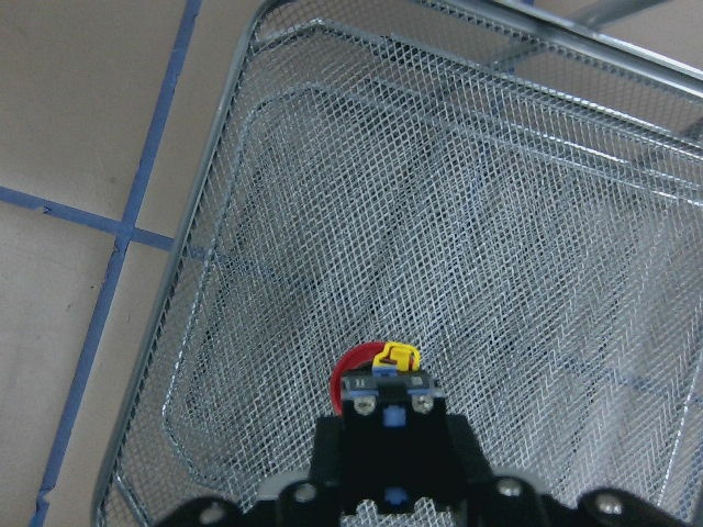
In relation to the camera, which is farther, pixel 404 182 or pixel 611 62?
pixel 404 182

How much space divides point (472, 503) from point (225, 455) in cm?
29.1

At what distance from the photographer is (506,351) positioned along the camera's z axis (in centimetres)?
37.9

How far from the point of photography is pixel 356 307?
373mm

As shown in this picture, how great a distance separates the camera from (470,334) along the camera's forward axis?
37.7cm

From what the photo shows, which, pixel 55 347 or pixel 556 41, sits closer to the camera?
pixel 556 41

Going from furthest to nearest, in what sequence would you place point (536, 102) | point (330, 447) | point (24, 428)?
1. point (24, 428)
2. point (536, 102)
3. point (330, 447)

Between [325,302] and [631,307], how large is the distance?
233 millimetres

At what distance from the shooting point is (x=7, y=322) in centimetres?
36.6

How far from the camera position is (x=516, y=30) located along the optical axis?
222 millimetres

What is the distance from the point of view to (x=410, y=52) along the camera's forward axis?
0.901ft

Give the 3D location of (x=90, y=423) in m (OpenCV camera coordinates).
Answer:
(-0.192, 0.117, 0.372)

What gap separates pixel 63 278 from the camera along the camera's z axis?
0.37 meters

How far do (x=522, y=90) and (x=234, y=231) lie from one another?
0.21 meters

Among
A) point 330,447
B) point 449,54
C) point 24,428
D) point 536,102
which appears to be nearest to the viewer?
point 330,447

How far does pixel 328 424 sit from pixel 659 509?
0.08 m

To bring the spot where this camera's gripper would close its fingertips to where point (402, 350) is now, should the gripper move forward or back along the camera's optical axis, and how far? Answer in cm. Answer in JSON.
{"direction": "forward", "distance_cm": 3.1}

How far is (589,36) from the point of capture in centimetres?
21.3

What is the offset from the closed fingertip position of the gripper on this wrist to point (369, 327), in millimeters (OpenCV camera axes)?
(0, -11, 214)

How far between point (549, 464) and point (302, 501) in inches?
12.99

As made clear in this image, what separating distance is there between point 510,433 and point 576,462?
0.185ft

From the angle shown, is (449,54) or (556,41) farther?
(449,54)

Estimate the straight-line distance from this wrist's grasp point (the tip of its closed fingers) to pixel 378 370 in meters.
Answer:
0.02

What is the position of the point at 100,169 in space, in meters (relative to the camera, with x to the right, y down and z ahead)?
(-0.183, -0.068, 0.369)

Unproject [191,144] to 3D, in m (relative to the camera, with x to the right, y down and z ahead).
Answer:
(-0.118, -0.087, 0.373)

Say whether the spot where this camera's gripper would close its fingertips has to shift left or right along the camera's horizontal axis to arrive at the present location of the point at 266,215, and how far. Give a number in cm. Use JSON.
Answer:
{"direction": "left", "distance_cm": 7.5}

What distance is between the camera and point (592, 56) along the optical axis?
222mm
